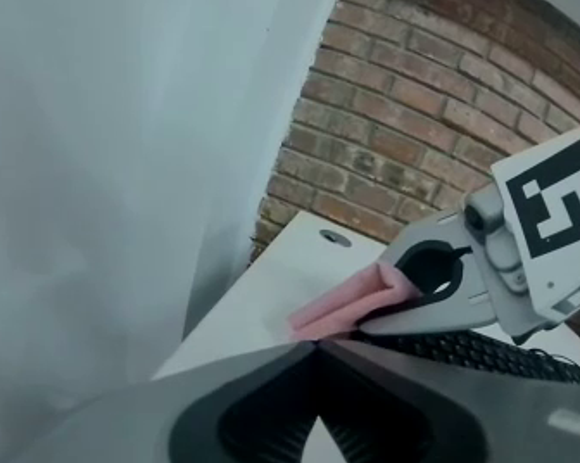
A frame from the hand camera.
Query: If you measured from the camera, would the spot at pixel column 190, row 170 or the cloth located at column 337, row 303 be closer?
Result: the cloth located at column 337, row 303
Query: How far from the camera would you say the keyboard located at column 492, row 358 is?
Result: roughly 22.1 cm
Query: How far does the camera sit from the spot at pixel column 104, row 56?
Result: roughly 24.1 cm
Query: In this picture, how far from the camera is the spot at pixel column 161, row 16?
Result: roughly 27.0 cm
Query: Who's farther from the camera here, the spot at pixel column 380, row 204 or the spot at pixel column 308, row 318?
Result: the spot at pixel column 380, row 204
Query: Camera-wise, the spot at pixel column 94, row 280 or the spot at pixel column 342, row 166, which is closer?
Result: the spot at pixel column 94, row 280
